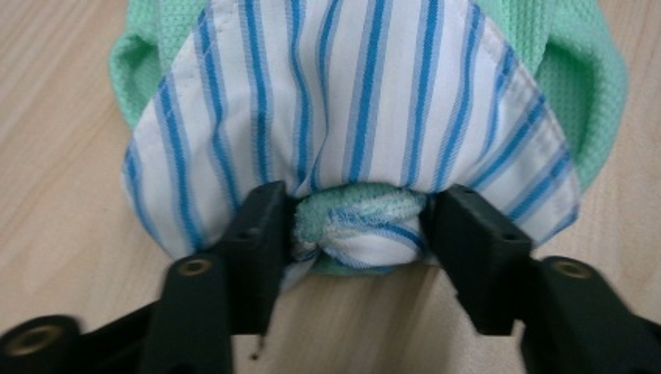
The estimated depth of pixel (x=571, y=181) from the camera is 8.3 centimetres.
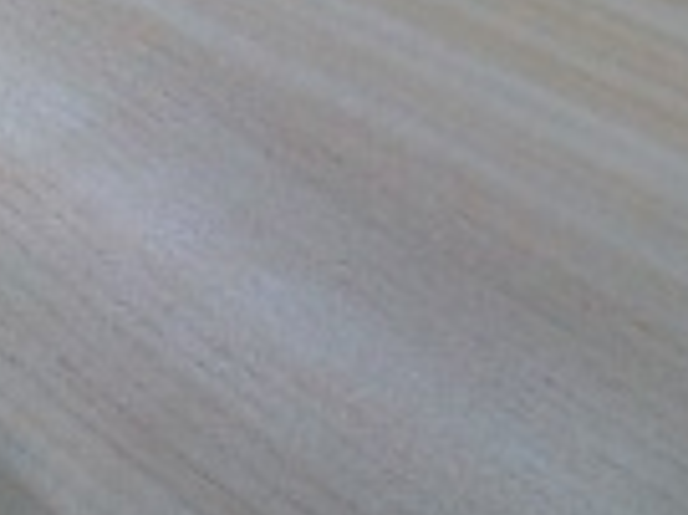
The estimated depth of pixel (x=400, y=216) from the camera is 11.6 centimetres.
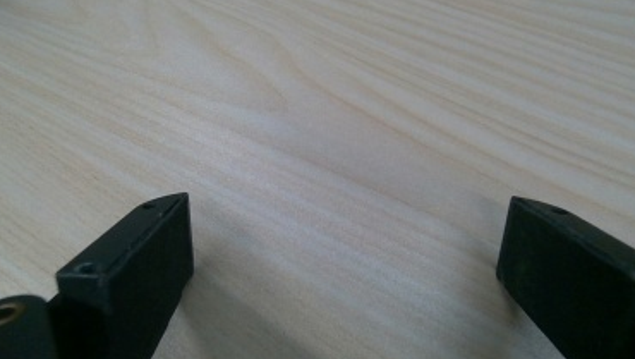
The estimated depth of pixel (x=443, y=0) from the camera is 15.8 centimetres.
